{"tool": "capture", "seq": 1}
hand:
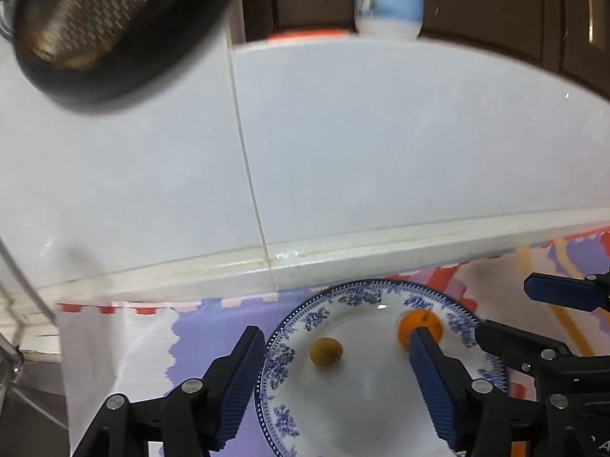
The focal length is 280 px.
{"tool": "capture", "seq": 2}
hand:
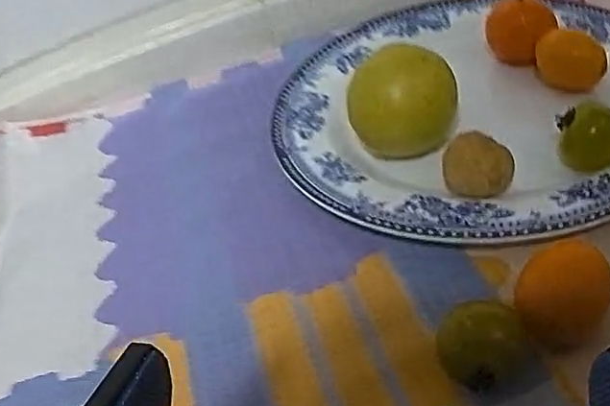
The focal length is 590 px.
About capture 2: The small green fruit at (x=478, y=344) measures 27 mm across.
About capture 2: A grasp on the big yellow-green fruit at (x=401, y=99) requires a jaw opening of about 49 mm.
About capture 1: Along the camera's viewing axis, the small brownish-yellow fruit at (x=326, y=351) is 227 mm out.
